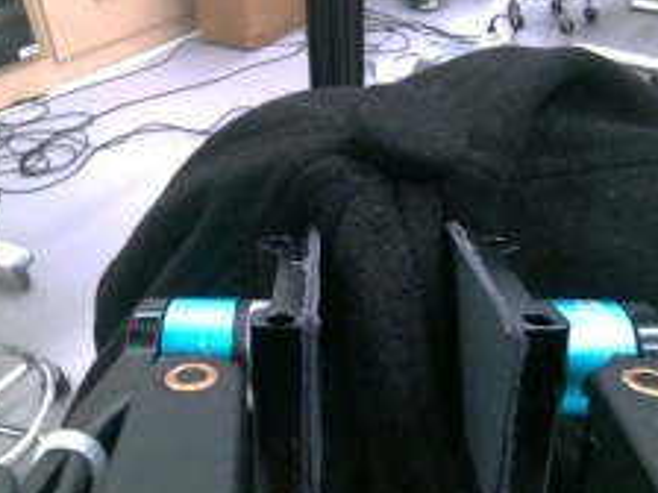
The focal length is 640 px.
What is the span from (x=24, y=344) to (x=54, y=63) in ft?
4.792

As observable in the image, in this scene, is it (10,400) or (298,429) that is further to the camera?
(10,400)

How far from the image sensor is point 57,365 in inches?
46.83

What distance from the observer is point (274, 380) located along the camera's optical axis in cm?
7.7

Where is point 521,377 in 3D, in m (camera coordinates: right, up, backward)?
(0.023, -0.015, -0.075)

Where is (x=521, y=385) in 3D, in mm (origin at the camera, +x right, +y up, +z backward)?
(23, -17, -76)

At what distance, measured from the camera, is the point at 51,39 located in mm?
2357

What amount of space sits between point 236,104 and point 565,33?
59.27 inches

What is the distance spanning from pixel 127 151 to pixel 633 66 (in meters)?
1.875

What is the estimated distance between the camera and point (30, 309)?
1423mm

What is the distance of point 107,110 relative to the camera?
228.6 centimetres

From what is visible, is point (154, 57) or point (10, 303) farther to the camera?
point (154, 57)

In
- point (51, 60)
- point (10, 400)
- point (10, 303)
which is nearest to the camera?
point (10, 400)

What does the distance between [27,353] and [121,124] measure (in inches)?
47.28

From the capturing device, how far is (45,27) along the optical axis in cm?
232.6

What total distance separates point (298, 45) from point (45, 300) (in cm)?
174.0

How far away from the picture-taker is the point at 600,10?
10.038 feet

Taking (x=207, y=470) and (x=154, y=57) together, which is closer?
(x=207, y=470)

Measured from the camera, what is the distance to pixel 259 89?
2392 mm

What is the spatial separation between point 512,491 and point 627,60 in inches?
107.67

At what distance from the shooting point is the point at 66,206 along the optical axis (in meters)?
1.775

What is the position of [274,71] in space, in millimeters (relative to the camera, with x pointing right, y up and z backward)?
(-217, 693, -2531)

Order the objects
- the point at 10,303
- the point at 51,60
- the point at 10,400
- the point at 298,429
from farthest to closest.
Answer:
the point at 51,60 → the point at 10,303 → the point at 10,400 → the point at 298,429
